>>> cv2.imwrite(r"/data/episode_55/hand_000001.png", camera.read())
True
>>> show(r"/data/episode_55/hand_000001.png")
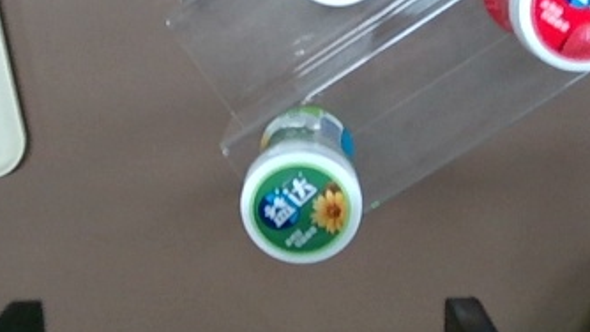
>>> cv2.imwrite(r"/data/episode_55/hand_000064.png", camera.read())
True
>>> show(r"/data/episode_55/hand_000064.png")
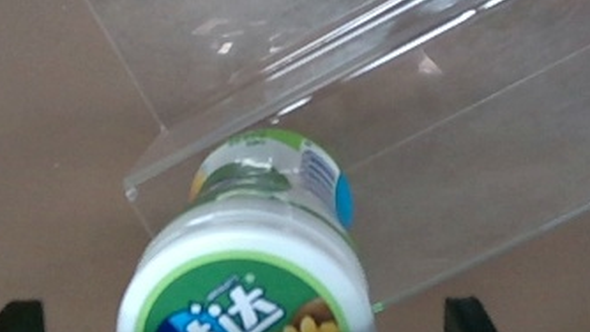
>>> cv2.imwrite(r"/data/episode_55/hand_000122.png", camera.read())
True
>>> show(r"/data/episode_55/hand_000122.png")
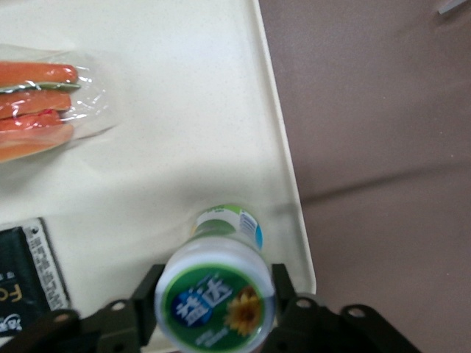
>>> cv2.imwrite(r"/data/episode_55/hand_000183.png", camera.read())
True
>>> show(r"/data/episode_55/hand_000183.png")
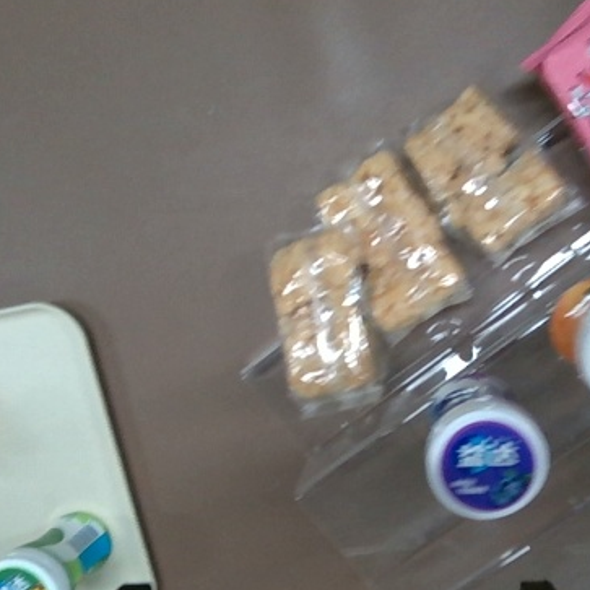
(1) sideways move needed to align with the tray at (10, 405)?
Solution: Left: 11.0 inches
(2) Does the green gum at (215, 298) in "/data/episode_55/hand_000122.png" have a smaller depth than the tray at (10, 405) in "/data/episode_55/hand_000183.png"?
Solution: Yes
